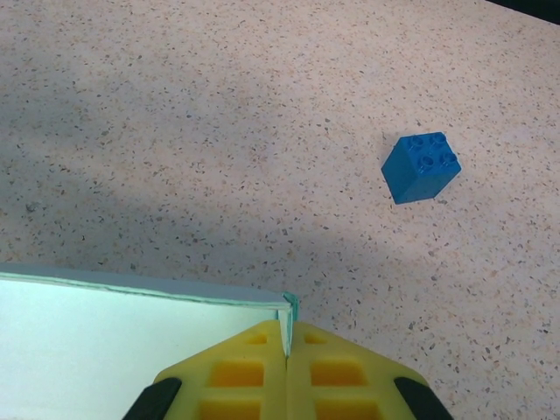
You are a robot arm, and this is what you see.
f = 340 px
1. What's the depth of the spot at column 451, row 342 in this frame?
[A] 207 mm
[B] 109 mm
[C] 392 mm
[A] 207 mm
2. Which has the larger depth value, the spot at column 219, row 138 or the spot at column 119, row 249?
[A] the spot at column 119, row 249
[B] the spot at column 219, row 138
[B] the spot at column 219, row 138
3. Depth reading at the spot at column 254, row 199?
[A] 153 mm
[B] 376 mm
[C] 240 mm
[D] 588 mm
[C] 240 mm
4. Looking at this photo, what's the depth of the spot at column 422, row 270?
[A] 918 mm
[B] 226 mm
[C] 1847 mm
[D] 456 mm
[B] 226 mm
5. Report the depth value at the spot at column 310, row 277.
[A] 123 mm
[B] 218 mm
[B] 218 mm
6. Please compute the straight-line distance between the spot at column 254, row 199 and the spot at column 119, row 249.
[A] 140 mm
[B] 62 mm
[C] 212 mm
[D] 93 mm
[D] 93 mm
